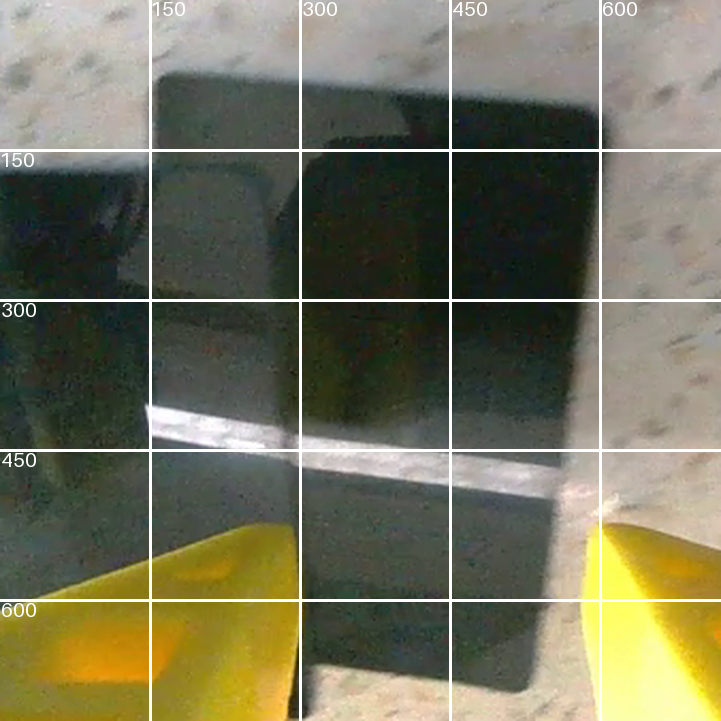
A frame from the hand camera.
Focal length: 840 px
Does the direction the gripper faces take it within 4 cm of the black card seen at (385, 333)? yes
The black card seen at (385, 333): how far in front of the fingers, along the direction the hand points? 2.3 cm
